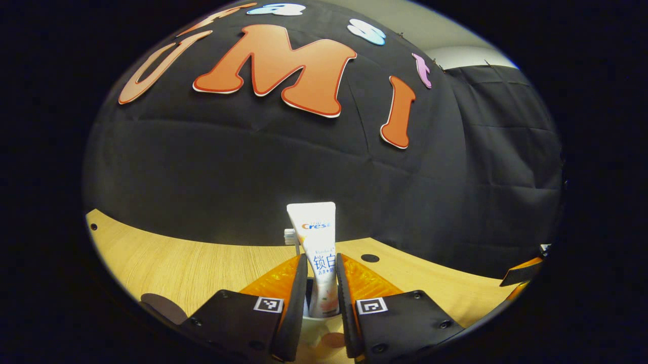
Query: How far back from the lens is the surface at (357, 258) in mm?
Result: 429 mm
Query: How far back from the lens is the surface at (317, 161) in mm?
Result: 398 mm
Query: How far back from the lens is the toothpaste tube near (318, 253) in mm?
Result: 128 mm
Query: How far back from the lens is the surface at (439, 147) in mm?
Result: 672 mm
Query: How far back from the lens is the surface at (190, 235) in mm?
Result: 288 mm
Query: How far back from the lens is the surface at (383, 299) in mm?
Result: 62 mm
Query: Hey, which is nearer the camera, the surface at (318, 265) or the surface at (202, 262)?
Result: the surface at (318, 265)
